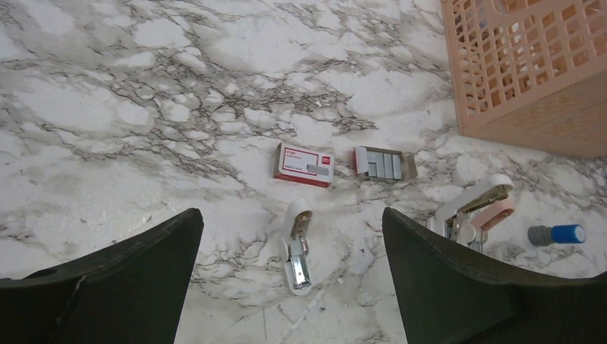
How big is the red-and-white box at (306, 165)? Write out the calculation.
Physical span ~ 7.0 cm
Edge pixels: (275, 160), (333, 171)
Span in pixels = sqrt((333 - 275)**2 + (171 - 160)**2) = 59 px
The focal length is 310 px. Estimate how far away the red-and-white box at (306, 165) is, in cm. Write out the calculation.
Depth = focal length * physical span / span in pixels = 310 * 7.0 / 59 = 36.8 cm
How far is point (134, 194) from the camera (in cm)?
30.4
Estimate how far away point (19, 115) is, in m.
0.285
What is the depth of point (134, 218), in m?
0.299
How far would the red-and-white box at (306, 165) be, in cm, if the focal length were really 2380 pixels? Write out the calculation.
Depth = focal length * physical span / span in pixels = 2380 * 7.0 / 59 = 282.4 cm
